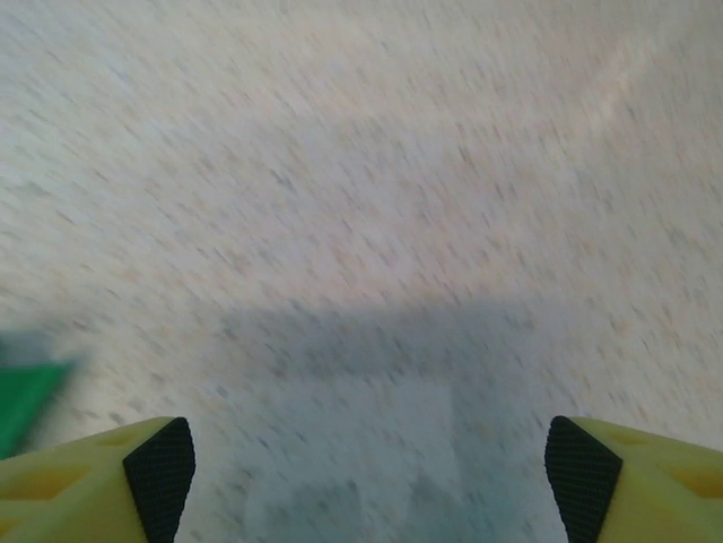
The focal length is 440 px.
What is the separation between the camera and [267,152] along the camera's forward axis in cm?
19.9

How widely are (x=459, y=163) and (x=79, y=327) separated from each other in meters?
0.170

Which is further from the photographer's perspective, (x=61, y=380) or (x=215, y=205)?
(x=215, y=205)

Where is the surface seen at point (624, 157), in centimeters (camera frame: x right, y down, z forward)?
(13.3, -6.0, 22.3)

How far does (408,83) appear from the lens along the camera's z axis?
229 mm

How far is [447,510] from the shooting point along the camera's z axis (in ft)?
0.459

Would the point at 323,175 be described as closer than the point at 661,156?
Yes

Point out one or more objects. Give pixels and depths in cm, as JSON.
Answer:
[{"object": "paper plane", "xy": [28, 396], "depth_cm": 14.0}]

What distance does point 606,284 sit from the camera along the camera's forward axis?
18.7 centimetres

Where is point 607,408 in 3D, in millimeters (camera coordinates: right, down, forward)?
(90, 49, 161)

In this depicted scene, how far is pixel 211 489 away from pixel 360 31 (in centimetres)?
23.6

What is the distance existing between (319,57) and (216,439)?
0.192m

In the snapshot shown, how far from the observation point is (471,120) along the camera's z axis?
222mm

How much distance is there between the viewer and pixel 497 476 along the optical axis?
0.146 metres

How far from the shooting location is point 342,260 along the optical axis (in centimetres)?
17.8

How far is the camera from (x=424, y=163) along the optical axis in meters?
0.206

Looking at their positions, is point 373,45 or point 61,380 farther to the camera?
point 373,45

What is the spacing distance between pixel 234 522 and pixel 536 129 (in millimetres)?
216
